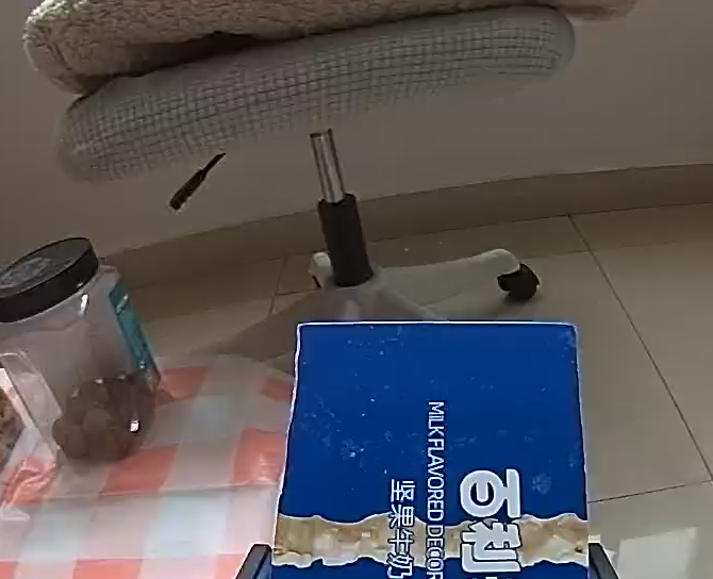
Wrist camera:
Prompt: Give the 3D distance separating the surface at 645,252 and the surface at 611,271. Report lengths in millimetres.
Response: roughly 101 millimetres

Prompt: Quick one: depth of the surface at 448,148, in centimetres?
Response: Depth: 130.0 centimetres.

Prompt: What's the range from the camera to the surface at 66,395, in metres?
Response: The depth is 0.476 metres.

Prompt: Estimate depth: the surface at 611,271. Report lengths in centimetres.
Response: Depth: 109.9 centimetres.

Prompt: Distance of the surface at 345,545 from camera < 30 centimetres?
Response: yes

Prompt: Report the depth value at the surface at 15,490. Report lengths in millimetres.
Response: Looks like 481 millimetres.

